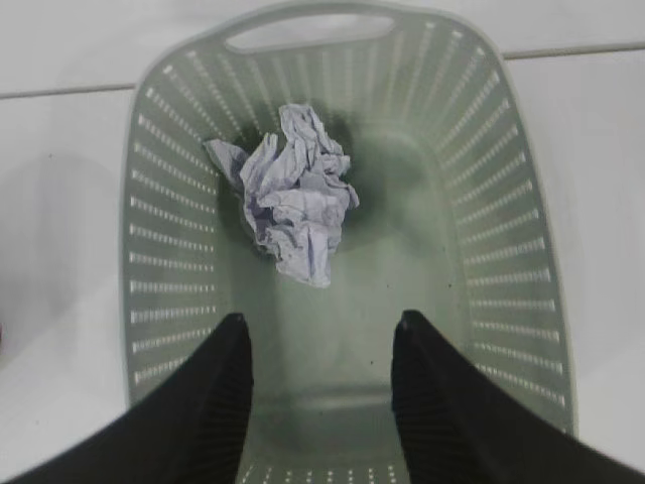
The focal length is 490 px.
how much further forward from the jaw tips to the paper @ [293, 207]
Close to 9.7 cm.
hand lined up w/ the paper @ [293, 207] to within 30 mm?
yes
